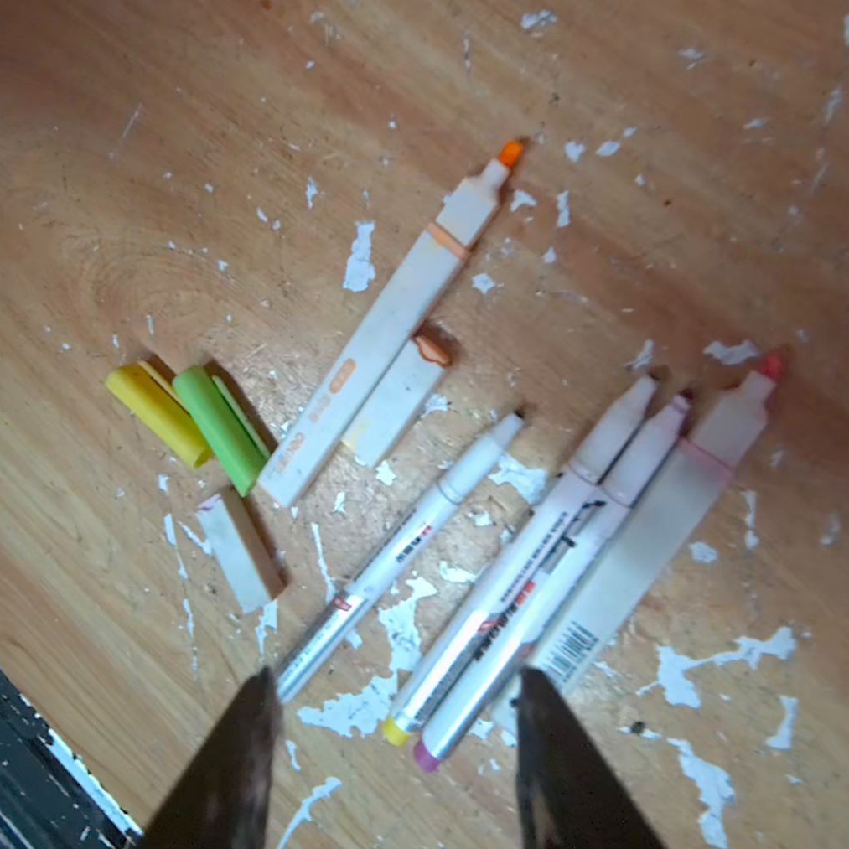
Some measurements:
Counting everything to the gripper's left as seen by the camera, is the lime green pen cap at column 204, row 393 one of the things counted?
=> Yes
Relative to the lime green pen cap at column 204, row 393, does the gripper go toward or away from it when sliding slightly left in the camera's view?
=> Toward
